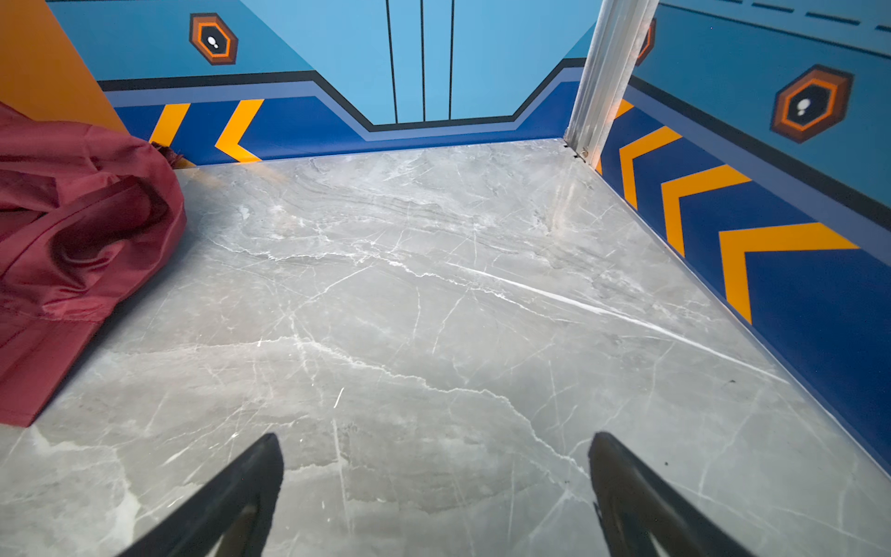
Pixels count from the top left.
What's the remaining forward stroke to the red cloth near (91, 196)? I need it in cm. 18.0 cm
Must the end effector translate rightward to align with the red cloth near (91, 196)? no
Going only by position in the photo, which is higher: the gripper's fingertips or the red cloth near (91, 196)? the red cloth near (91, 196)
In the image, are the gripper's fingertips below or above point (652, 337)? below
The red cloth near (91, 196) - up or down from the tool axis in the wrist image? up
